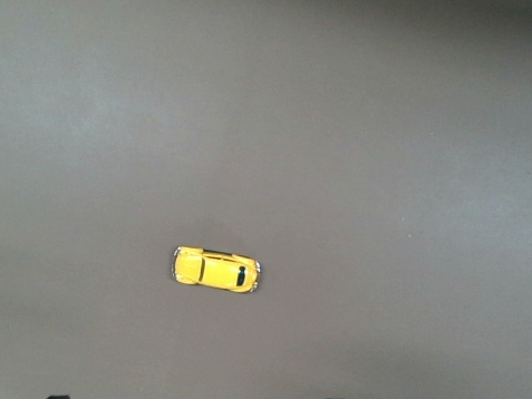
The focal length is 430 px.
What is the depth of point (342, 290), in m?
0.57
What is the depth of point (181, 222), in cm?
56.9
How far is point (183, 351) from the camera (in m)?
0.59
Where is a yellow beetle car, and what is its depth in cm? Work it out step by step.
Location: (233, 272)
Endpoints: (173, 262), (259, 277)
Span in the image = sqrt((259 - 173)**2 + (277 - 262)**2) = 87 px
True span ~ 11.1 cm
Distance = focal length * true span / span in the image = 430 * 11.1 / 87 = 54.9 cm
